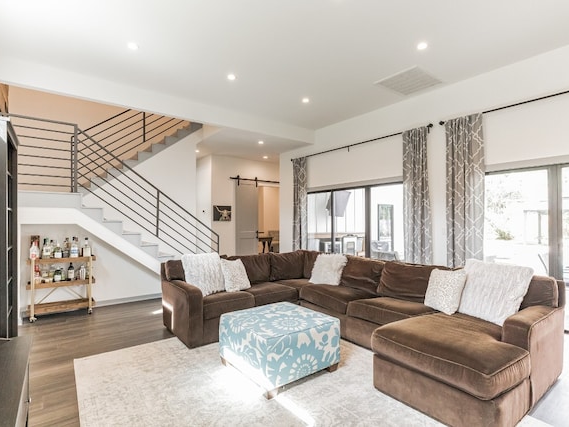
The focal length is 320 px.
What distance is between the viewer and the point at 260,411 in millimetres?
2251

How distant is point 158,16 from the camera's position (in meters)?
2.97

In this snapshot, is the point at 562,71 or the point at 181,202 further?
the point at 181,202

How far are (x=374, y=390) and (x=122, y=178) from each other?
503 cm

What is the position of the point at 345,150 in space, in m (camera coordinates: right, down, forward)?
(1.17, -1.21, 6.17)

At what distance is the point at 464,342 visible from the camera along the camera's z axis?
2.19 m

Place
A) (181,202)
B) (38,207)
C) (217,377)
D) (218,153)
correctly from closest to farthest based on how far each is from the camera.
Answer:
(217,377)
(38,207)
(181,202)
(218,153)

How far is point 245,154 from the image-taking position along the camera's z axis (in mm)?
7813

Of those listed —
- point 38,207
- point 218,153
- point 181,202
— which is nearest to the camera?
point 38,207

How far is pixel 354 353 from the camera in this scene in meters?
3.23

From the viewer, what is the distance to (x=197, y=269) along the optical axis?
153 inches

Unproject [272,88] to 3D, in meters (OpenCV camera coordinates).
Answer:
(-0.17, -1.80, 4.62)

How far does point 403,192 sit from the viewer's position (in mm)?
5086

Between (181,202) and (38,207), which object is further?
(181,202)

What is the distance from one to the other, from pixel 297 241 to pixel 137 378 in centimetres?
454

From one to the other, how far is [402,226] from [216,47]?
375 centimetres

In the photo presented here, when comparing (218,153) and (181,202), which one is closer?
(181,202)

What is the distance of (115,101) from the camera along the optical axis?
173 inches

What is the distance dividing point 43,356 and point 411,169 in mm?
5123

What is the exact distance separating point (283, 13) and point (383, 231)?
3.88 meters

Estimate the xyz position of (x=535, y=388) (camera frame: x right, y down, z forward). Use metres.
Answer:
(1.75, 1.22, 2.25)

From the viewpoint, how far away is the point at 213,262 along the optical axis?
4.05 metres

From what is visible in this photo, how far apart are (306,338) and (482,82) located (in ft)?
13.0
